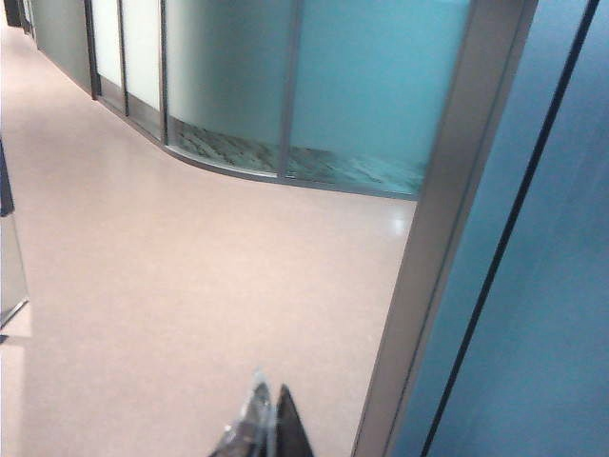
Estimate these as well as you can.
Q1. distance from camera to pixel (361, 172) (meters)?
A1. 2.73 meters

Q2. For my depth test, please say which of pixel (581, 407) and pixel (241, 144) is the farther object.
A2. pixel (241, 144)

Q3. If I'm looking through this camera, how far away is pixel (325, 203) (meters)?
A3. 2.54 meters

